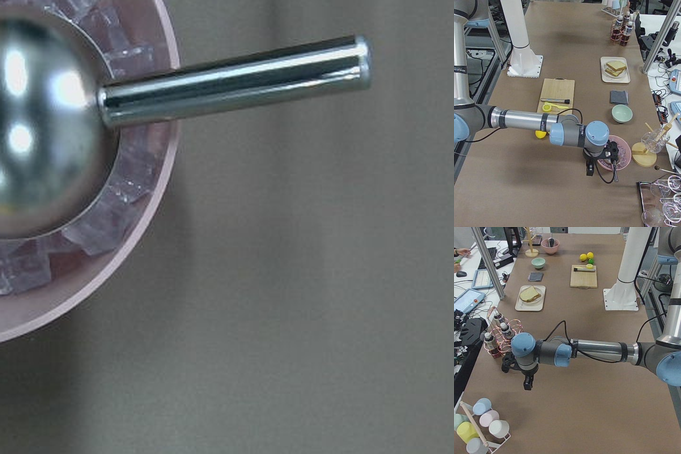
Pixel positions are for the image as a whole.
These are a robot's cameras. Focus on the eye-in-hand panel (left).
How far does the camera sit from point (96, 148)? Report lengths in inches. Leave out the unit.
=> 8.8
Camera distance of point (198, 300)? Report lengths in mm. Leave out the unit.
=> 333
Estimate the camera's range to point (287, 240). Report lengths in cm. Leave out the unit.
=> 33.8
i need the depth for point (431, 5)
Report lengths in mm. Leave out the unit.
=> 347
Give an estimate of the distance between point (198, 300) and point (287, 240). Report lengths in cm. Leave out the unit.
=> 5.9
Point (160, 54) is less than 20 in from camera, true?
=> yes
